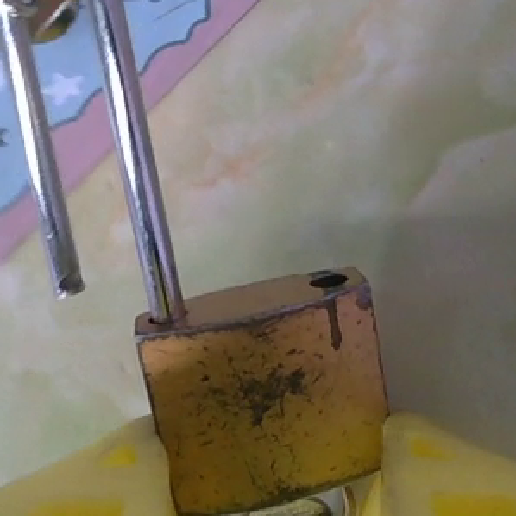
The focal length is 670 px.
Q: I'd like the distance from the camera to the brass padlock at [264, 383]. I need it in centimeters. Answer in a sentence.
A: Measured from the camera, the brass padlock at [264, 383] is 8.1 cm away.
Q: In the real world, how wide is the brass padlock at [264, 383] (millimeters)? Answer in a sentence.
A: The brass padlock at [264, 383] measures 28 mm across.
